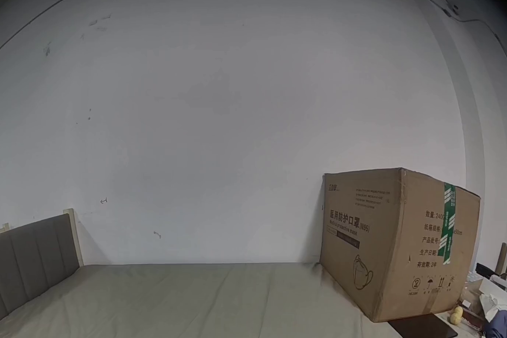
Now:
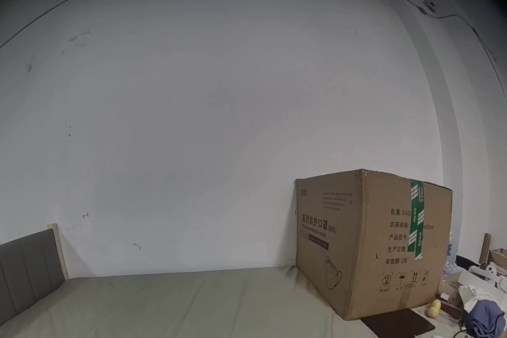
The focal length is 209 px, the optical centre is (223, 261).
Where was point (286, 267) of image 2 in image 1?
[310, 264]
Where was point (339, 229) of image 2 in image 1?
[372, 227]
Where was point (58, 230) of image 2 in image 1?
[74, 215]
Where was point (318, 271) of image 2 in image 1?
[346, 269]
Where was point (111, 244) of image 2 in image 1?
[129, 231]
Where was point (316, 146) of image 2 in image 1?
[346, 142]
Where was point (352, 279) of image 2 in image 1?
[384, 280]
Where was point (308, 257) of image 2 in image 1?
[335, 254]
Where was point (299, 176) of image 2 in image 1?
[328, 171]
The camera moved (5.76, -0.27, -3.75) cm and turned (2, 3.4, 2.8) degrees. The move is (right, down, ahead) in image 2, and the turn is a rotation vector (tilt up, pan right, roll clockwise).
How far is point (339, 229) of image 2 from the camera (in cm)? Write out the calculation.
Match in image 1: (372, 227)
Lens distortion: too large to triangulate
Depth ≈ 66.2 cm
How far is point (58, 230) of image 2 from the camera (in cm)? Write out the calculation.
Match in image 1: (74, 215)
Lens distortion: too large to triangulate
Depth ≈ 111.5 cm
